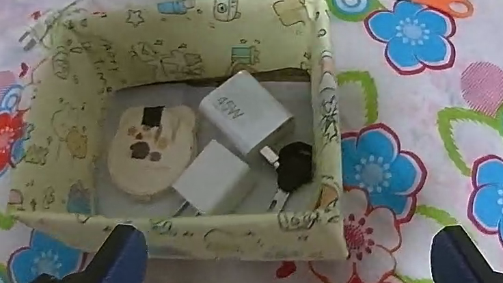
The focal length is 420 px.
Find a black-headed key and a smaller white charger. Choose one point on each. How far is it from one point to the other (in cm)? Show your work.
Black-headed key: pixel (295, 165), depth ≈ 30.3 cm
Smaller white charger: pixel (213, 182), depth ≈ 27.8 cm
Gap across the image ≈ 5.6 cm
Depth gap = 30.3 − 27.8 = 2.5 cm
Straight-line distance = √(gap across the image² + depth gap²) = √(5.6² + 2.5²) = 6.1 cm
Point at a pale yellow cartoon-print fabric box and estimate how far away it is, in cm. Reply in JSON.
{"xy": [182, 240], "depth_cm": 21.2}
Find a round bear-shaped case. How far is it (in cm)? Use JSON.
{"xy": [152, 150], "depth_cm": 31.0}
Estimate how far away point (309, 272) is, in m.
0.278
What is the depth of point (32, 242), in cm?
30.0
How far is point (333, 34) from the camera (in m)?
0.374
